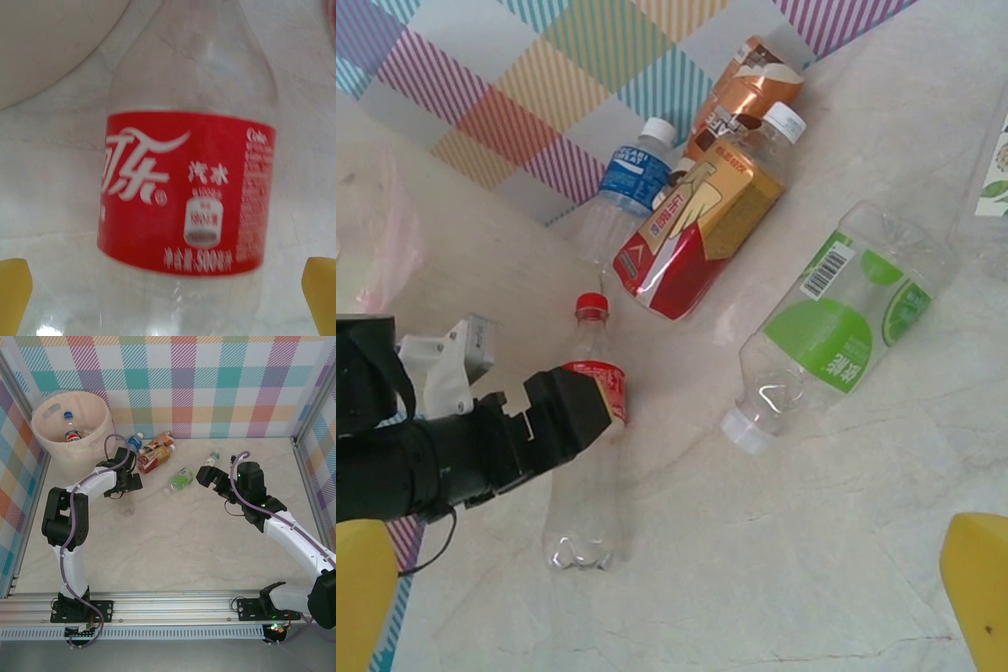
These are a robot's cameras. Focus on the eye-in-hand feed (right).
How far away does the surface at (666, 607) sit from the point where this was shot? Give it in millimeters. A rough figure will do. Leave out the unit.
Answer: 381
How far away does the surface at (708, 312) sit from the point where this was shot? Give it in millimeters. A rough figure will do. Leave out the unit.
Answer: 455
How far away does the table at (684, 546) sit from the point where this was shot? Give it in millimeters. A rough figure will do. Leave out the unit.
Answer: 387
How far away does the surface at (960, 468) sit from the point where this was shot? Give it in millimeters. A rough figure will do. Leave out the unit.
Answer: 282
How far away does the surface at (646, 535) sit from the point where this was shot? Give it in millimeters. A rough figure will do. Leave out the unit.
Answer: 417
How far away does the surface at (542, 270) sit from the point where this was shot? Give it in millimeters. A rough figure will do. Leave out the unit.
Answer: 516
